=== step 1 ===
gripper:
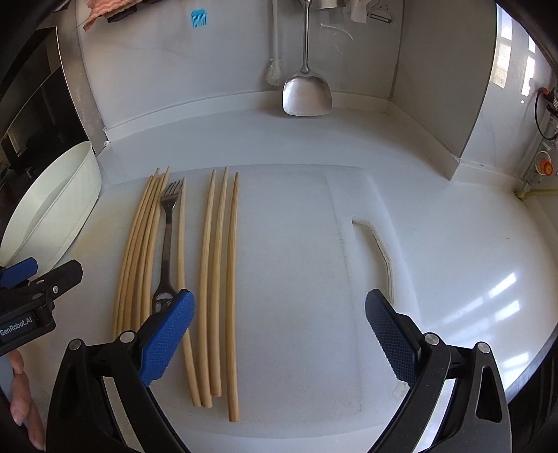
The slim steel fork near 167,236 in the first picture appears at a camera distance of 188 millimeters.
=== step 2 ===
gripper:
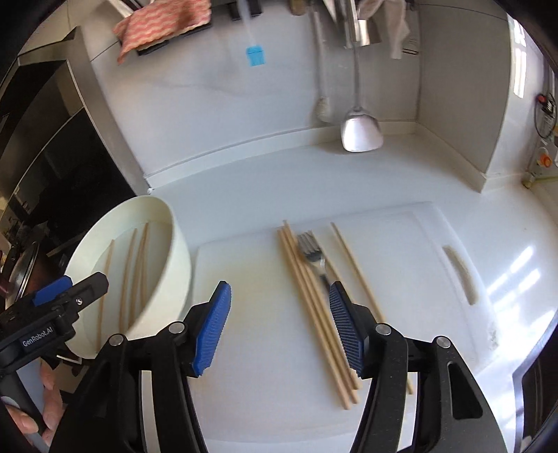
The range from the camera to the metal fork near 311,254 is 256 millimeters.
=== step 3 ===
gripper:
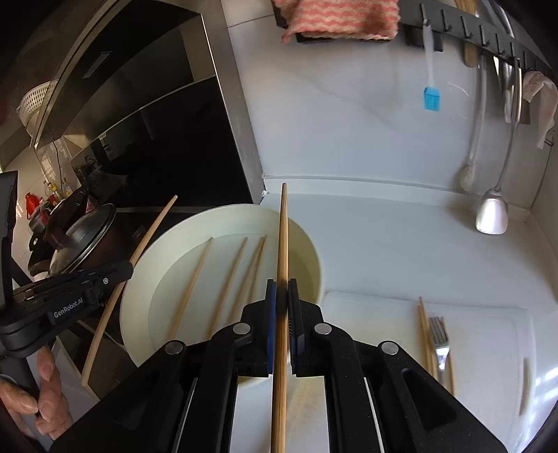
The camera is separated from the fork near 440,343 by 180 millimeters.
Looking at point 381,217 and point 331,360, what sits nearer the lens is point 331,360.
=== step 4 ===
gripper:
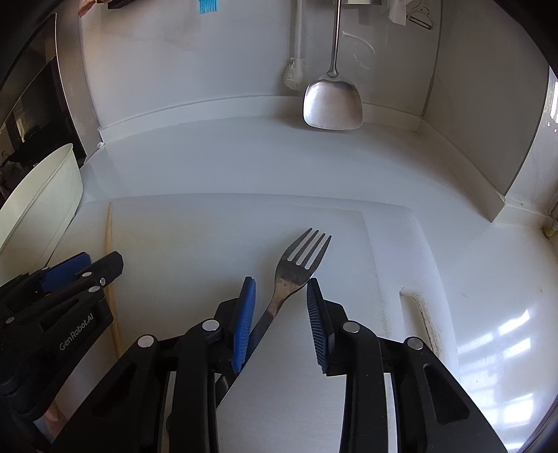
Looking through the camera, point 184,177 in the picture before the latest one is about 446 millimeters away.
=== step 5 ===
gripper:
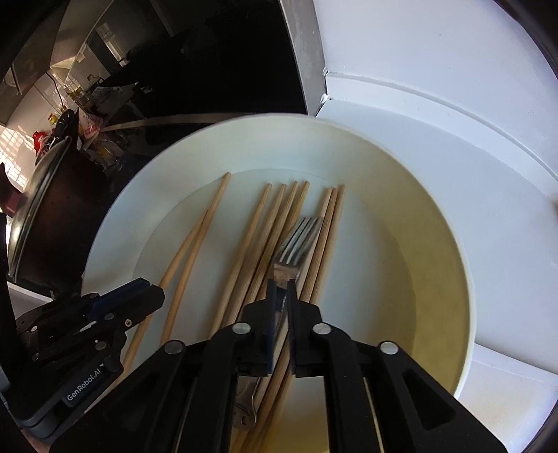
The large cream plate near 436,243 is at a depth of 95 millimeters.
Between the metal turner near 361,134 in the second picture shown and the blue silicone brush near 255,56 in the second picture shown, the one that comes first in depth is the blue silicone brush.
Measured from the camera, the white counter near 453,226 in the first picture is 206 millimeters away.
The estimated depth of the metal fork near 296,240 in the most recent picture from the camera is 153 millimeters.
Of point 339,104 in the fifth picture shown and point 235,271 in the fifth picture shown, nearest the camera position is point 235,271 in the fifth picture shown.
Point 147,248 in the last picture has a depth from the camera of 193 millimeters.
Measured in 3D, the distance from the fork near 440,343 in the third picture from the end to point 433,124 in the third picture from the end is 363 millimeters.
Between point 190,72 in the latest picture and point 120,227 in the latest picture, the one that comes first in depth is point 120,227 in the latest picture.
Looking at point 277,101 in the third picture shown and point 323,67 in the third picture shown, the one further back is point 277,101 in the third picture shown.
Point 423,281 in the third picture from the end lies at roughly 265 millimeters from the camera.
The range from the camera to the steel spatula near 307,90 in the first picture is 324 millimeters.
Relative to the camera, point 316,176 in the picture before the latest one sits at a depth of 220 millimeters.
